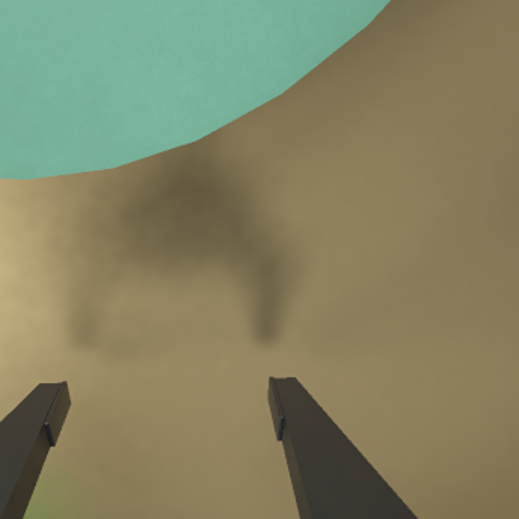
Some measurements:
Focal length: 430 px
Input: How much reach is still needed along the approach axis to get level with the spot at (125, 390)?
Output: about 1.5 centimetres
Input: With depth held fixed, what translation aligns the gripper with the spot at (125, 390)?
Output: 1.6 centimetres to the left, 1.1 centimetres down
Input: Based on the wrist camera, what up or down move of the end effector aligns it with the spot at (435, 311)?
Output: 1.9 centimetres up
